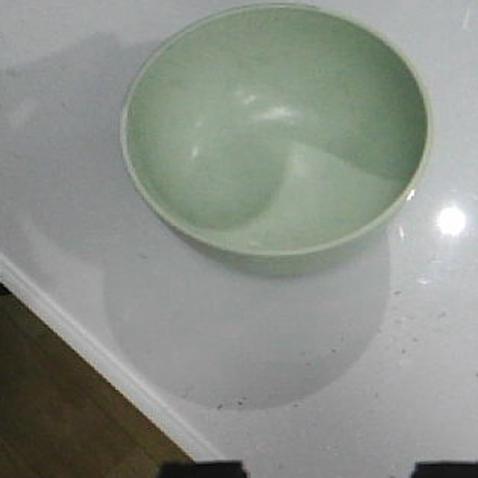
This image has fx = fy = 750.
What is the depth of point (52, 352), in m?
1.197
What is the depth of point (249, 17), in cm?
34.6
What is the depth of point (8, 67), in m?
0.409
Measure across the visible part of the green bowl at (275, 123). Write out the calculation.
True span: about 12.7 cm
Opposite edges: (122, 130), (427, 130)
Span in the image = 427 - 122 = 305 px
